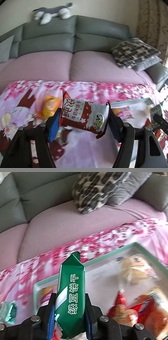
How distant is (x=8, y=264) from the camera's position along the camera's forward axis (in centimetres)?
46.1

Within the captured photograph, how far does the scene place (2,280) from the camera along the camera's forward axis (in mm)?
343

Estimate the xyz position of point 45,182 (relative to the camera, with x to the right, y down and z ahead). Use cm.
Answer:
(-30.0, -63.3, 81.2)

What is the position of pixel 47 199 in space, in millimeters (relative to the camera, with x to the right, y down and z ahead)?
(-269, -452, 822)

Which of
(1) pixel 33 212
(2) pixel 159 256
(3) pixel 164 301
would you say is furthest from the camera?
(1) pixel 33 212

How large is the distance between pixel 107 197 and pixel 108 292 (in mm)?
460

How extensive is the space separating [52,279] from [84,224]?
0.293 metres

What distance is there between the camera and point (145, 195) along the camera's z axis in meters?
0.534

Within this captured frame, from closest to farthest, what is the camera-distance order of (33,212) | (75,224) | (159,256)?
1. (159,256)
2. (75,224)
3. (33,212)

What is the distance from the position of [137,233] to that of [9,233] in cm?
81.4

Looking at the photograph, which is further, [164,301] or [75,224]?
[75,224]

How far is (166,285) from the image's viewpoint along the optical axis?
0.686 feet

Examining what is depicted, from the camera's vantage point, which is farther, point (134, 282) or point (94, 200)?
point (94, 200)

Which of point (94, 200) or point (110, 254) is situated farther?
point (94, 200)

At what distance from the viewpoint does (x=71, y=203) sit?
29.28 inches

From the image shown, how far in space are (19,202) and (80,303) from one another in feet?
3.405

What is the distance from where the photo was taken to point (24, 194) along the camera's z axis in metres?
0.818

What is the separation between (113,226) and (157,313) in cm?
36.0

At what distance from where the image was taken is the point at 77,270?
116mm

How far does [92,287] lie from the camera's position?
10.21 inches

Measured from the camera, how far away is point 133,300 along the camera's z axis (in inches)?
8.46

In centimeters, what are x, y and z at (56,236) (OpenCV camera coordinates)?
(-11.0, -8.1, 47.1)

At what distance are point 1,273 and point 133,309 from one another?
0.464m
